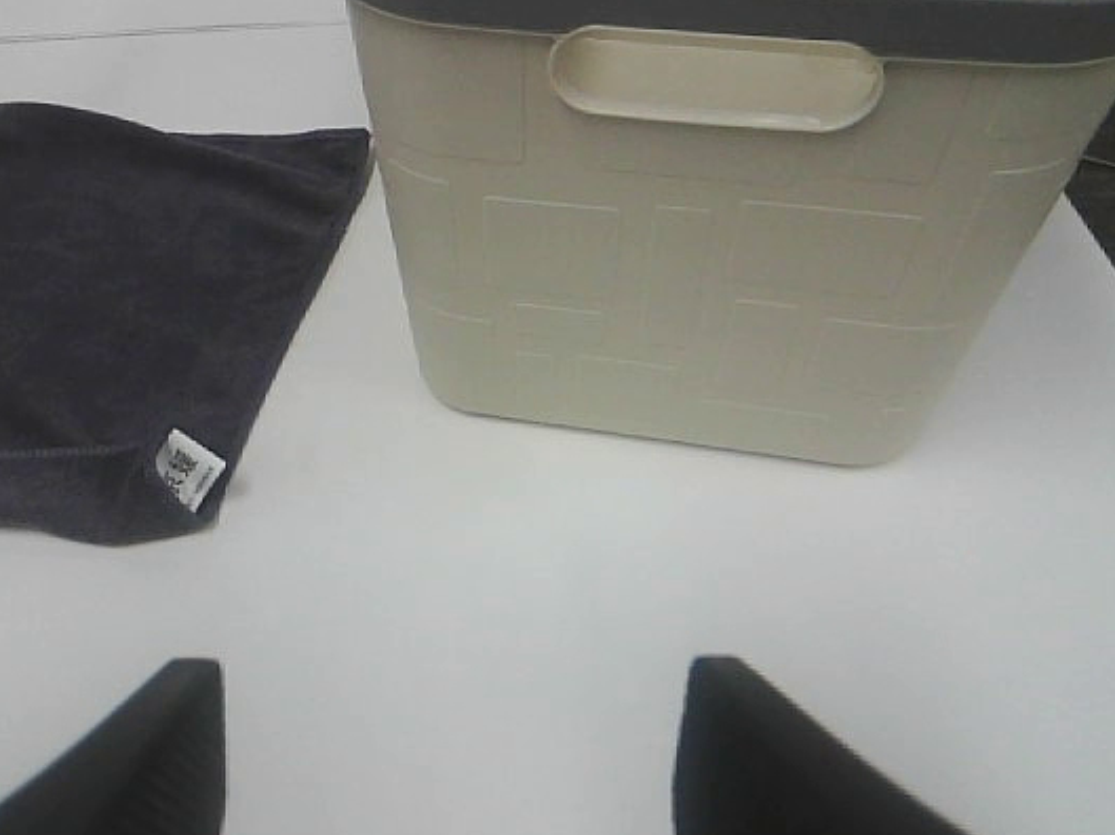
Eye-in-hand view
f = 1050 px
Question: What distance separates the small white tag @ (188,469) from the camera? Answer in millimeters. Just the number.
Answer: 432

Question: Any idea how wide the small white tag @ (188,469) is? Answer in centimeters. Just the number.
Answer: 2.5

